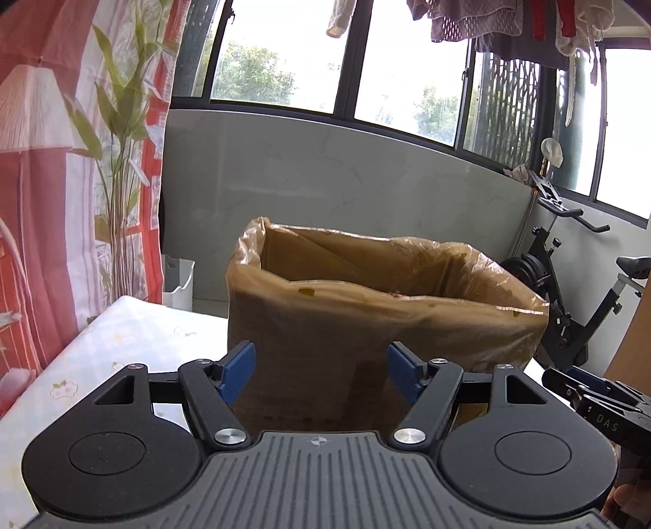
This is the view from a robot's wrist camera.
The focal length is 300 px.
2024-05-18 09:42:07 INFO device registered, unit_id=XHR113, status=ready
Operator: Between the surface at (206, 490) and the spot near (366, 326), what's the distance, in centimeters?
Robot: 17.4
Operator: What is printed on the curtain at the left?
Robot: The curtain is printed with tall green leafy stems on a pink and red background.
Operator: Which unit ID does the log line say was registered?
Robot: The registered unit ID is XHR113.
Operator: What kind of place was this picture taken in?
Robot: A room or enclosed balcony with windows
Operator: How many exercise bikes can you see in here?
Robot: There is one exercise bike.
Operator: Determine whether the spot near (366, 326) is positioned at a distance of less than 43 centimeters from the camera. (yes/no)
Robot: yes
